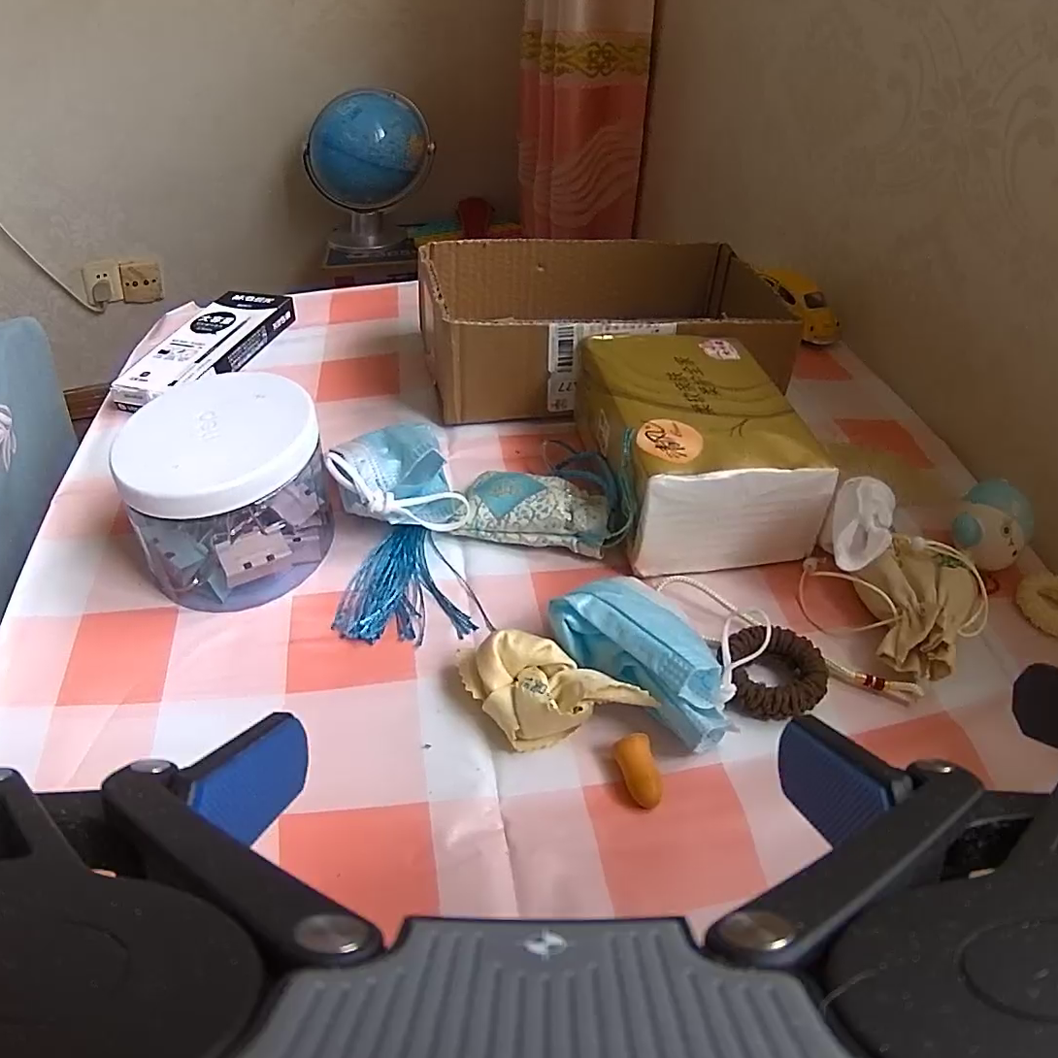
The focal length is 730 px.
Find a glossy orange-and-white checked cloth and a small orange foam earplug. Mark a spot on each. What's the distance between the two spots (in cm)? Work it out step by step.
Glossy orange-and-white checked cloth: at (379, 830), depth: about 23.4 cm
Small orange foam earplug: at (638, 772), depth: about 24.9 cm
Offset across the image: about 9.3 cm
Depth offset = 24.9 - 23.4 = 1.5 cm
Distance = sqrt(offset across the image^2 + depth offset^2) = sqrt(9.3^2 + 1.5^2) = 9.4 cm
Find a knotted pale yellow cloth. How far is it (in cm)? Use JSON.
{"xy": [534, 689], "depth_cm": 25.7}
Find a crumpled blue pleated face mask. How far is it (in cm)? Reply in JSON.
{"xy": [641, 655], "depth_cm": 25.8}
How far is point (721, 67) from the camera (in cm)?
66.5
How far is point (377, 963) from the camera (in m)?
0.06
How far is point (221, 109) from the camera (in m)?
1.04
